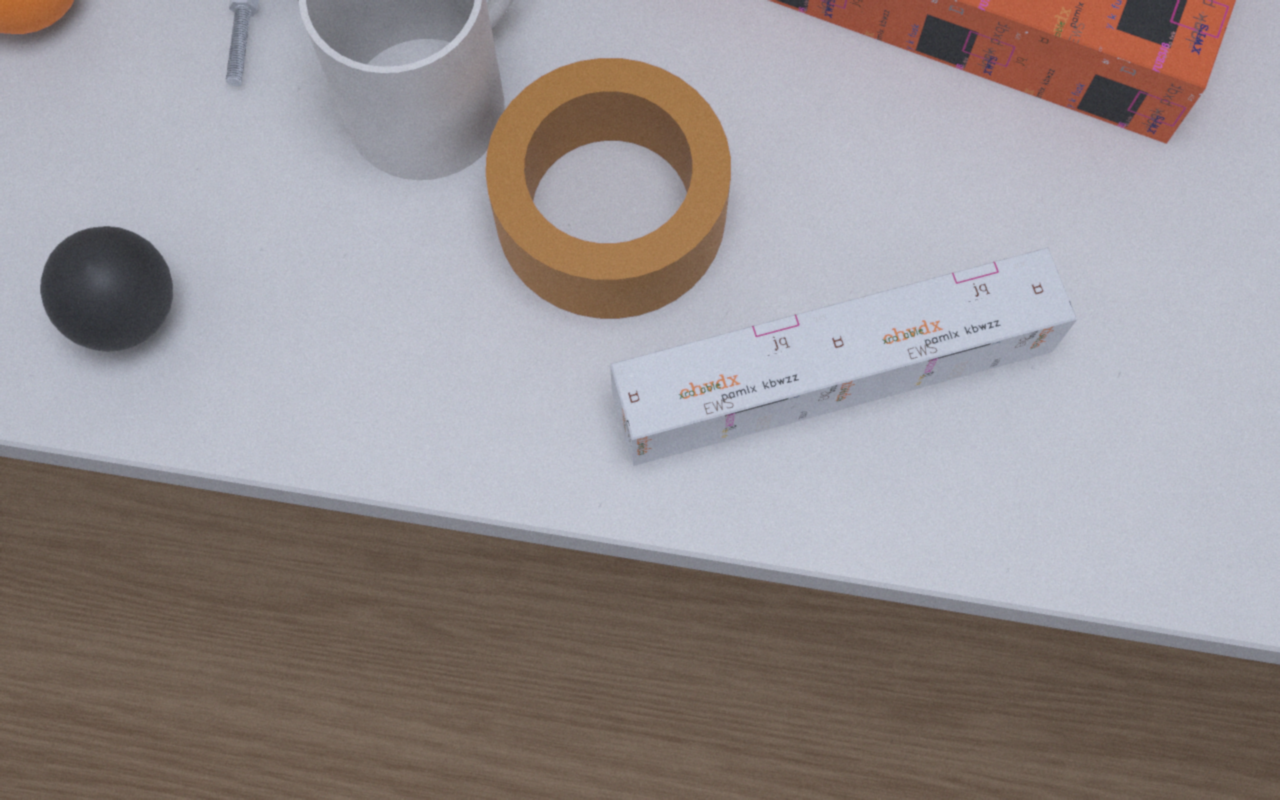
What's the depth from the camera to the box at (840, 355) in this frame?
64.1cm.
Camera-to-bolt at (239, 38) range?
73.1cm.
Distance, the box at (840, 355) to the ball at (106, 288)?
32.0cm.
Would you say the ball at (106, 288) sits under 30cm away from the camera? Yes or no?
No.
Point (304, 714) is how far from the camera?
134.1cm.
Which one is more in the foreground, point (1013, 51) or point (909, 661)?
Point (1013, 51).
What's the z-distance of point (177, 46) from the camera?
74.0cm.
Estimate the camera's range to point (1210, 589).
65.3cm.
